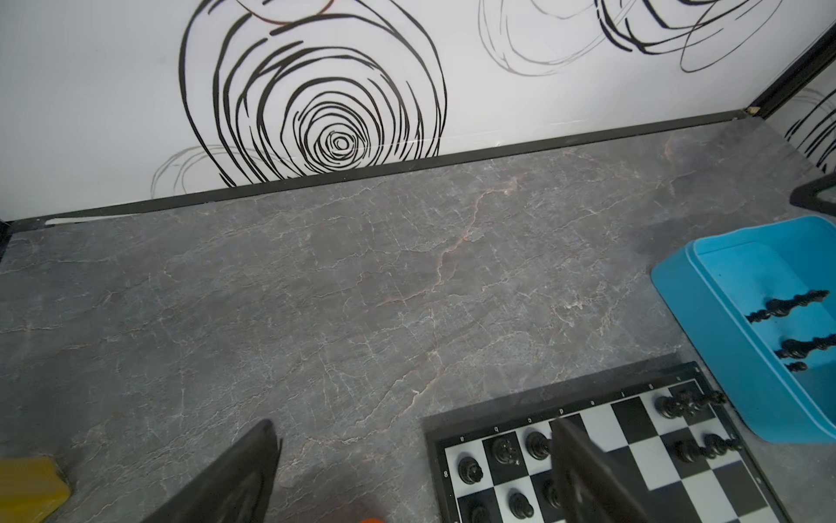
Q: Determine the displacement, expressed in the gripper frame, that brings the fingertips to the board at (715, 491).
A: 25.3 centimeters to the right, 17.8 centimeters down, 7.5 centimeters forward
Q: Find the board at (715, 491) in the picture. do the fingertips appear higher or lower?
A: higher
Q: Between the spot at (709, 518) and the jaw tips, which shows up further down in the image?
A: the spot at (709, 518)
